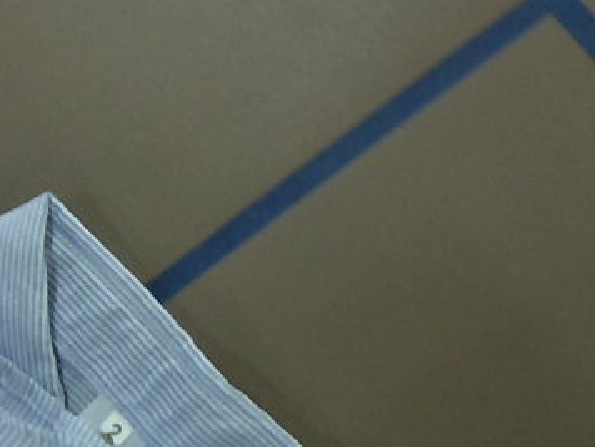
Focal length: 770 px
Input: Is it the spot at (522, 321) or the spot at (142, 9) that's farther from the camera?
Output: the spot at (142, 9)
Input: Depth of the spot at (465, 262) from the viewer?
Output: roughly 260 millimeters
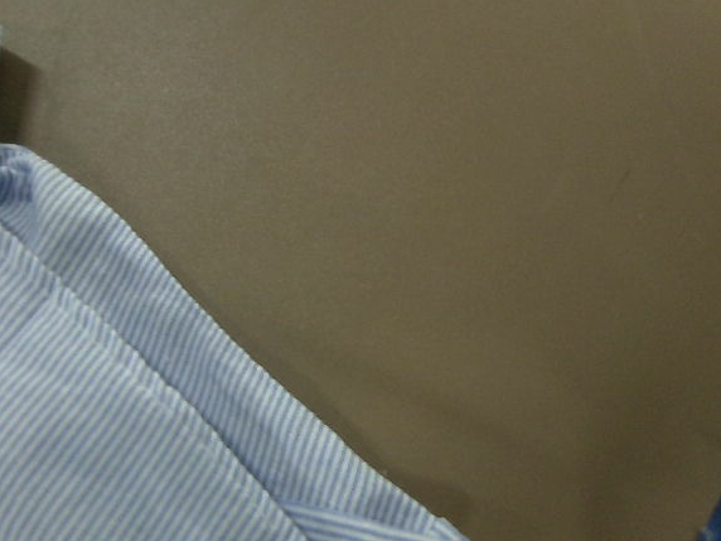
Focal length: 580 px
Input: Is it the spot at (496, 449) or the spot at (480, 35) that's farther from the camera?
Output: the spot at (480, 35)
Input: Depth of the spot at (711, 245) from the viewer?
Output: roughly 165 millimeters
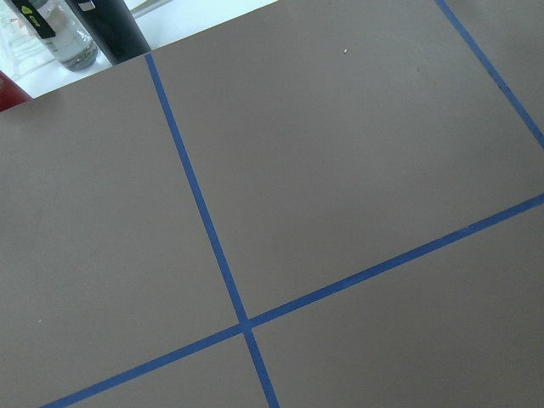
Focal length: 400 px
Input: Depth of the spot at (218, 145) from the viewer?
Output: roughly 506 millimeters
